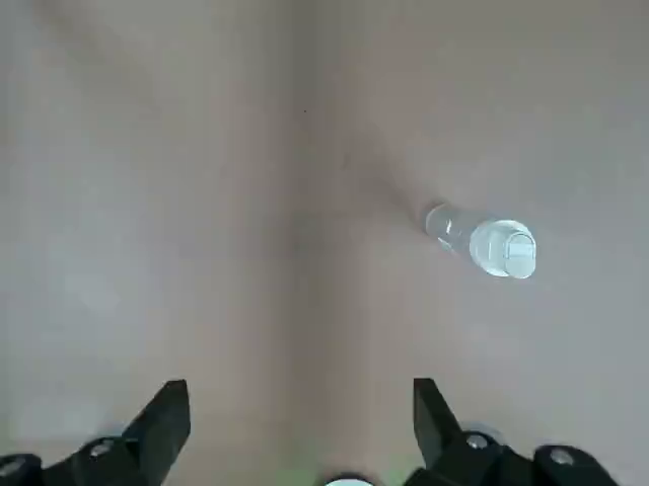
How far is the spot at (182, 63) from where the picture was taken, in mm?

Close to 582 millimetres.

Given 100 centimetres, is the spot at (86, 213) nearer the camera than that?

yes

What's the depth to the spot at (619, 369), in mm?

Roughly 657 millimetres.

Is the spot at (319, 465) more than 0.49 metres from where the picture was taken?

yes

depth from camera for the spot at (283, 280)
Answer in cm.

Roughly 64.0 centimetres.

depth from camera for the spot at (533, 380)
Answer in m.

Roughly 0.663 metres from the viewpoint.

